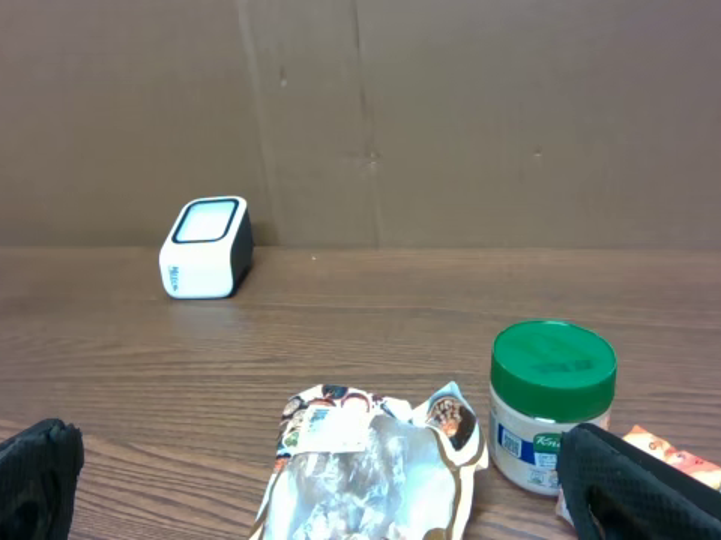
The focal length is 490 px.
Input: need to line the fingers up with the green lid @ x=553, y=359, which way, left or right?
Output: right
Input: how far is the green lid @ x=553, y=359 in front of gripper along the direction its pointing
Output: 153 mm from the fingertips.
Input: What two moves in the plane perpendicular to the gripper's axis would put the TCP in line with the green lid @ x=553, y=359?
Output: You'd move 123 mm to the right and 87 mm down.
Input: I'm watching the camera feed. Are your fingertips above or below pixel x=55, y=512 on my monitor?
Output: The fingertips appear above pixel x=55, y=512 in the 2D image.
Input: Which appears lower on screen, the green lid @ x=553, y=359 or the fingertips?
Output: In the shot, the fingertips appear lower than the green lid @ x=553, y=359.
